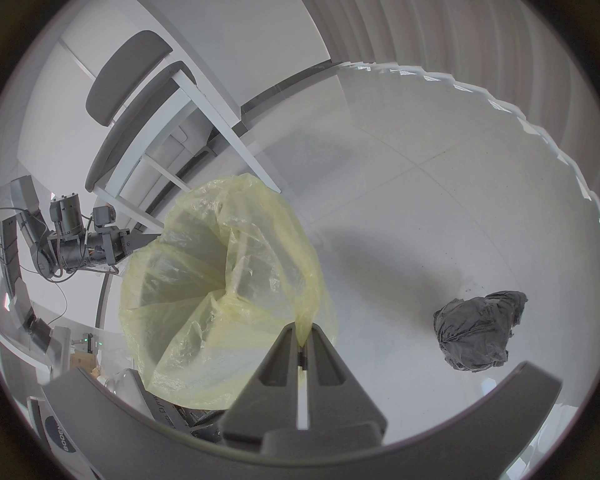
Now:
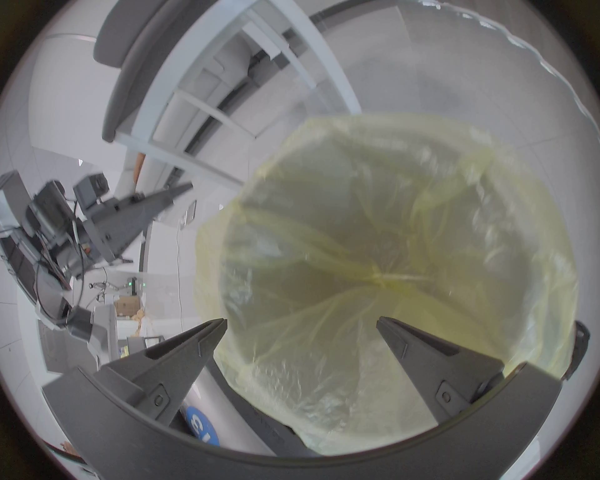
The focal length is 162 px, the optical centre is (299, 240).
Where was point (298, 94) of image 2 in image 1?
[238, 167]
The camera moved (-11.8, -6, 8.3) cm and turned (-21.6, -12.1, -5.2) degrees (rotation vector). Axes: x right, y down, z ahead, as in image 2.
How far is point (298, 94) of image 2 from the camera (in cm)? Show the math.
In image 1: (238, 167)
Lens distortion: too large to triangulate
Depth ≈ 53.1 cm
